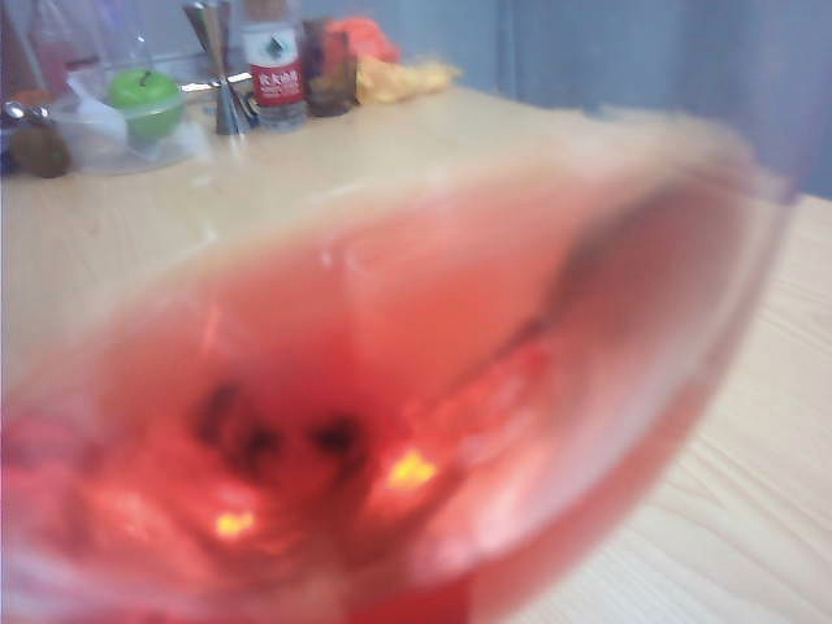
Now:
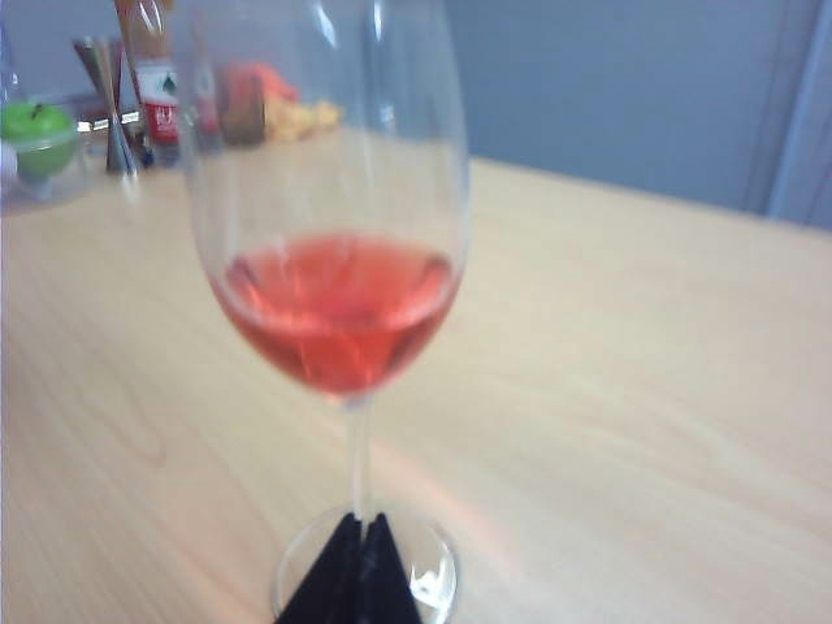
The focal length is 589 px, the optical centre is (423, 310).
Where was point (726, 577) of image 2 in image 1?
out of view
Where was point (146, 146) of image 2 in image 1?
[253, 106]
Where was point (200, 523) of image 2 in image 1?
out of view
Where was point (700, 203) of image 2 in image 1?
out of view
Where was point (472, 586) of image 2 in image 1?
out of view
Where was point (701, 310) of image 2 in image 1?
out of view
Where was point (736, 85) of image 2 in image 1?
out of view
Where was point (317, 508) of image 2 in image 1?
out of view
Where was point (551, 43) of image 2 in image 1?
out of view
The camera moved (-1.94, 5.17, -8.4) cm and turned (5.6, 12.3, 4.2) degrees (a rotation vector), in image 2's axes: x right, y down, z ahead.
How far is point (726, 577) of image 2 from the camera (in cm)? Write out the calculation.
In image 1: out of view, so can't triangulate
Depth ≈ 24.1 cm
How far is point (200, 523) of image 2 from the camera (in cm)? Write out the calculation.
In image 1: out of view, so can't triangulate
Depth ≈ 27.1 cm
